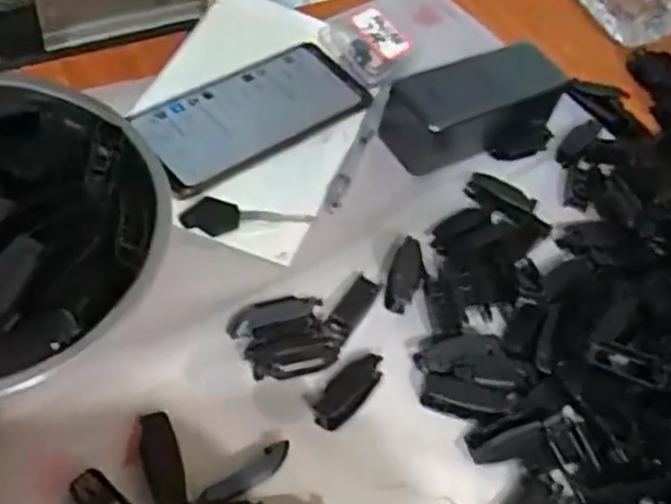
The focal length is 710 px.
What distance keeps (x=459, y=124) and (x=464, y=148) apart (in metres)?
0.025

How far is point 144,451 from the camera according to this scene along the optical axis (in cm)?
35.2

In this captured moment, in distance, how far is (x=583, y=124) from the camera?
1.745ft

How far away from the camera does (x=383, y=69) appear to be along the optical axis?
1.762ft

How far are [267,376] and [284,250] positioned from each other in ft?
0.281

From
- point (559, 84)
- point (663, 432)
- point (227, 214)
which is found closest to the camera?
point (663, 432)

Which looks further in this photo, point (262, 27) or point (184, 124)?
point (262, 27)

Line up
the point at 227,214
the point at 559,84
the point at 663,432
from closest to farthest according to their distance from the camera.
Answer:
the point at 663,432 → the point at 227,214 → the point at 559,84

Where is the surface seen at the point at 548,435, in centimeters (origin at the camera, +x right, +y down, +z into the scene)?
(11.0, 9.5, 36.6)

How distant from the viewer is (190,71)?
1.656 feet

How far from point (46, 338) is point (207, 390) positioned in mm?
93

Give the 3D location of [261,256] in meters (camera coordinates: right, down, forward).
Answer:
(-0.045, 0.003, 0.437)

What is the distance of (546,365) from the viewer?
1.327ft

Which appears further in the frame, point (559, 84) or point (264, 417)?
point (559, 84)

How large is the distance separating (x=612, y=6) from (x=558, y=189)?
0.225 metres

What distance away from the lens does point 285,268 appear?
43.1 centimetres

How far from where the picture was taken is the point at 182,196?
446 millimetres

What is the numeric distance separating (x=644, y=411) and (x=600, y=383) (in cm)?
2.7

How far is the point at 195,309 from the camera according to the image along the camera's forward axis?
40.4 cm

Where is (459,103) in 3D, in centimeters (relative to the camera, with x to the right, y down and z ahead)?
(8.3, -9.9, 47.1)

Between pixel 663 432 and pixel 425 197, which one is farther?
pixel 425 197

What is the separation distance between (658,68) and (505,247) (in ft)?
0.827

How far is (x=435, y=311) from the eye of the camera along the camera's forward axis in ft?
1.396
